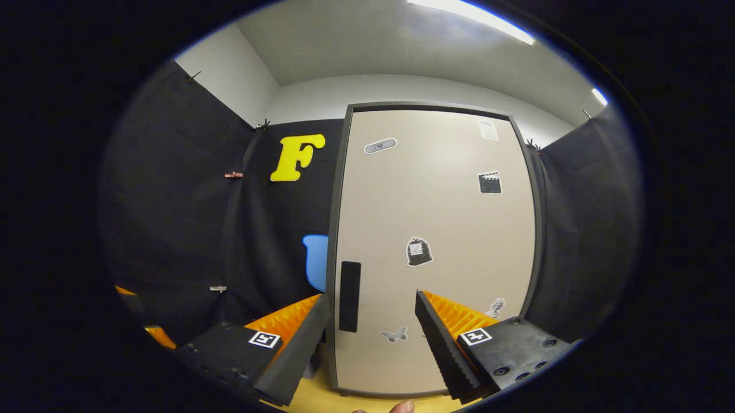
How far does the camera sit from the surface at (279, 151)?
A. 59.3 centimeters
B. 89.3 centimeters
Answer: B. 89.3 centimeters
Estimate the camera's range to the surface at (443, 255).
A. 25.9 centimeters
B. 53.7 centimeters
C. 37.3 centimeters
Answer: A. 25.9 centimeters
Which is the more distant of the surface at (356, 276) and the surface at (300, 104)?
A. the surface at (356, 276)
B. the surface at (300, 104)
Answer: B. the surface at (300, 104)
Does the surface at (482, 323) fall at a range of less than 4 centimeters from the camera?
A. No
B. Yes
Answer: A. No
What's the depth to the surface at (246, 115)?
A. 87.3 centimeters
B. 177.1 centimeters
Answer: A. 87.3 centimeters
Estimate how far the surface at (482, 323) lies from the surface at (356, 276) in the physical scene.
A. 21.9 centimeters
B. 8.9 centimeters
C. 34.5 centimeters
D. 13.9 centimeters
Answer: A. 21.9 centimeters
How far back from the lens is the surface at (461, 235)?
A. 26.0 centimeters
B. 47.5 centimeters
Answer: A. 26.0 centimeters
